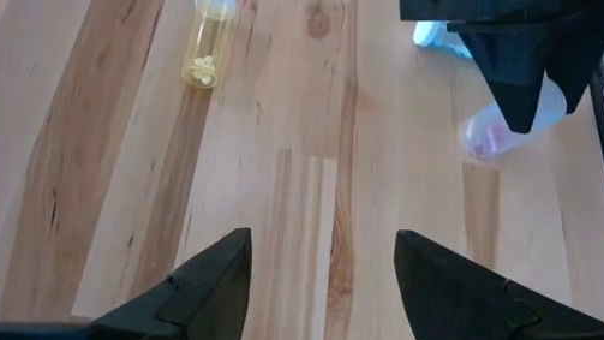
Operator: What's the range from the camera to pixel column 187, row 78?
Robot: Looks like 248 millimeters.
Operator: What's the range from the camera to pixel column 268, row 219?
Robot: Looks like 231 millimeters.
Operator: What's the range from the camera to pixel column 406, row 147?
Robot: Looks like 274 millimeters.
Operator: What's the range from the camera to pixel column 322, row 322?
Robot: Looks like 219 millimeters.
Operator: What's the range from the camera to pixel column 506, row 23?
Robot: Looks like 188 millimeters.
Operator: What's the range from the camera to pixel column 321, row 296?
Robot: Looks like 224 millimeters.
